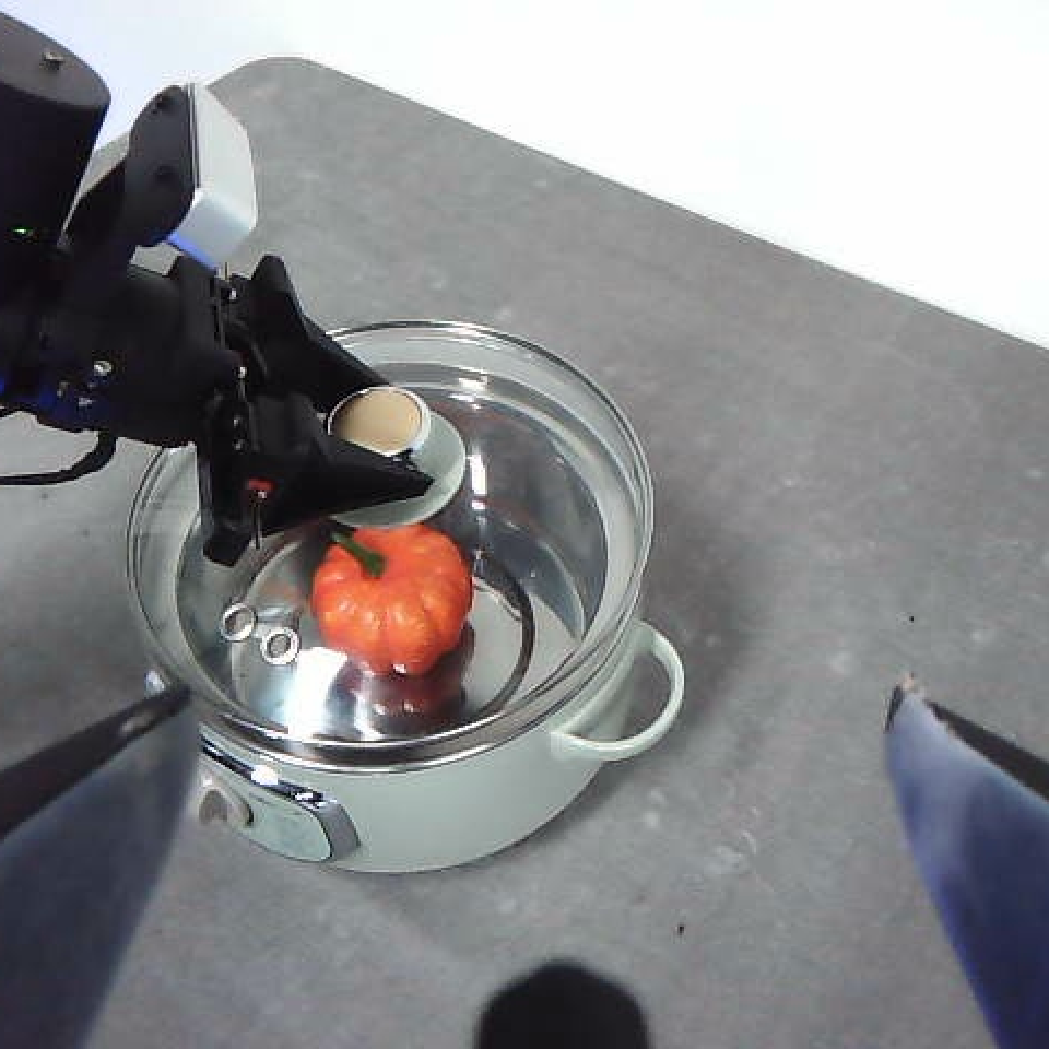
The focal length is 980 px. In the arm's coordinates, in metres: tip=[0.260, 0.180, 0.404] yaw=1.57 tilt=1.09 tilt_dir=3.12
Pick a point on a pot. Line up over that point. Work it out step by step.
Pot: pixel (342, 765)
Where the gripper would land: below the image
Error right in the image ≈ -0.067 m
Error up in the image ≈ 0.118 m
Image right, in the arm's axes = (cos(yaw), sin(yaw)) = (cos(1.57), sin(1.57)) = (0.001, 1.000)
Image up, in the arm's axes = (-sin(yaw), cos(yaw)) = (-1.000, 0.001)
Move = error right × image right + error up × image up = -0.067 × (0.001, 1.000) + 0.118 × (-1.000, 0.001) = (-0.118, -0.067) m
Target = tip + move = (0.260, 0.180) + (-0.118, -0.067) = (0.142, 0.113) m
Distance to move = √((-0.118)² + (-0.067)²) = 0.136 m
Already lined up (within 0.02 m)? 0.136 ≥ 0.02, so no
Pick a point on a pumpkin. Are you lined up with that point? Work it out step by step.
Pumpkin: pixel (390, 591)
Where the gripper would land: below the image
Error right in the image ≈ -0.061 m
Error up in the image ≈ 0.223 m
Image right, in the arm's axes = (cos(yaw), sin(yaw)) = (cos(1.57), sin(1.57)) = (0.001, 1.000)
Image up, in the arm's axes = (-sin(yaw), cos(yaw)) = (-1.000, 0.001)
Move = error right × image right + error up × image up = -0.061 × (0.001, 1.000) + 0.223 × (-1.000, 0.001) = (-0.223, -0.061) m
Target = tip + move = (0.260, 0.180) + (-0.223, -0.061) = (0.037, 0.119) m
Distance to move = √((-0.223)² + (-0.061)²) = 0.231 m
Lined up (within 0.02 m)? 0.231 ≥ 0.02, so no
